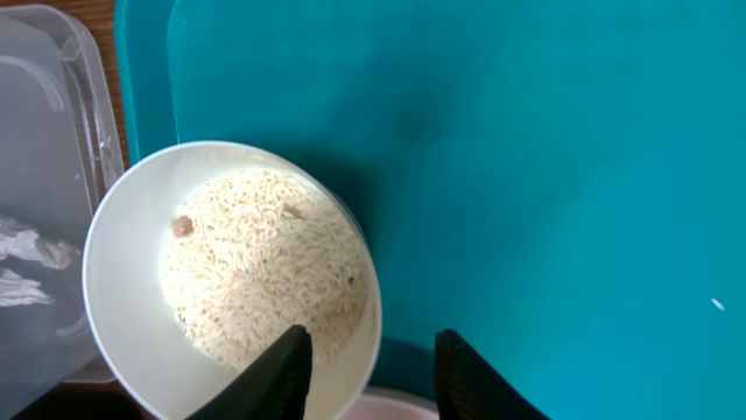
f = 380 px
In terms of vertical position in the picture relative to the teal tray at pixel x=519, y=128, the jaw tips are further down.
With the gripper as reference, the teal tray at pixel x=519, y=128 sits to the right.
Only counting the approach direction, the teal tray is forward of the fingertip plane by 9 centimeters.
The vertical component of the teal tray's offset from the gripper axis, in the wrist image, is 3 centimeters up.
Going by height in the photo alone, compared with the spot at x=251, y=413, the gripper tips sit higher.
